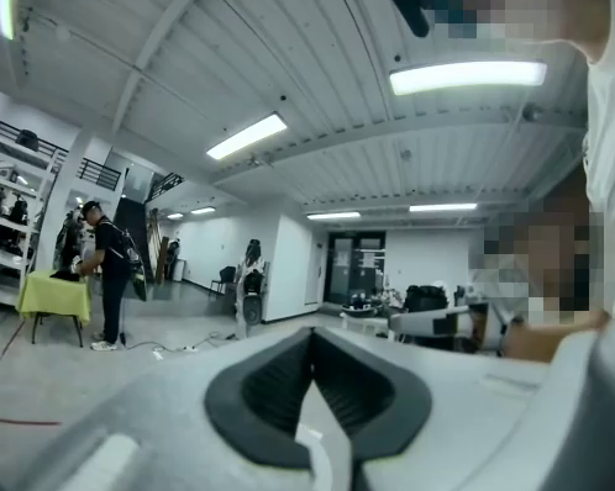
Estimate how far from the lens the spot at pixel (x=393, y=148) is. 96.5 inches
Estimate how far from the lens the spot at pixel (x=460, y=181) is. 113.0 inches
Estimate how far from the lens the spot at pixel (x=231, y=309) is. 167.9 inches
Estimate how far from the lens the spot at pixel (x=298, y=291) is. 194.3 inches
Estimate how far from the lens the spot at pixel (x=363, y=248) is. 223.0 inches
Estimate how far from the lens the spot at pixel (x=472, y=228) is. 172.1 inches
